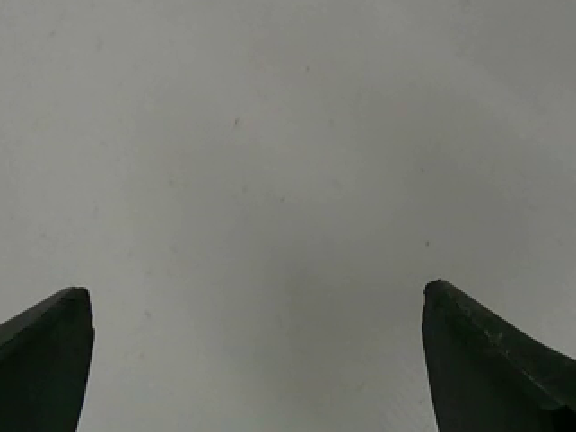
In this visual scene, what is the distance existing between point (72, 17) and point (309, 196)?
0.509ft

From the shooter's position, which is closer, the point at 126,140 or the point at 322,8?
the point at 322,8

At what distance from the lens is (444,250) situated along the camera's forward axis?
25.7 cm

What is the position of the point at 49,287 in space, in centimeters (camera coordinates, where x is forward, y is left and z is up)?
(36.5, 12.3, -3.7)

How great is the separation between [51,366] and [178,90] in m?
0.21

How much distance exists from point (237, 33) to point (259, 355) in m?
0.14

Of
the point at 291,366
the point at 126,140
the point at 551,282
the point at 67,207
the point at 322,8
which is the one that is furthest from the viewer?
the point at 67,207

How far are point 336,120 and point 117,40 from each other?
0.394ft

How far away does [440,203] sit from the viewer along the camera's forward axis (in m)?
0.26

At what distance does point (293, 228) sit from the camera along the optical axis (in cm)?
28.8

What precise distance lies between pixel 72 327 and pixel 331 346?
164 millimetres

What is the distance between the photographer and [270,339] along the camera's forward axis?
0.979 feet

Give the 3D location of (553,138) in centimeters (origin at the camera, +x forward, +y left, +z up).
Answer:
(23.5, -8.8, 2.6)

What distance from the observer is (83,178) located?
0.35 metres

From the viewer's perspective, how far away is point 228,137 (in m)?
0.30

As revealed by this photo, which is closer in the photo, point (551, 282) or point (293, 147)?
point (551, 282)

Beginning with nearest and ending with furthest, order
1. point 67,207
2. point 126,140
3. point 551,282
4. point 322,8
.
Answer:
point 551,282
point 322,8
point 126,140
point 67,207

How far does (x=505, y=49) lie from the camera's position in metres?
0.24

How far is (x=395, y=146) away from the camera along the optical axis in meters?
0.26

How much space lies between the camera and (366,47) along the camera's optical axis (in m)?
0.27

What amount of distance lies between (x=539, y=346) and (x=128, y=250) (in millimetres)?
256

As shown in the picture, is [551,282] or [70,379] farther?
[551,282]

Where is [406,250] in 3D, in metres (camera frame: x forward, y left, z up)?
(0.265, -0.044, -0.013)
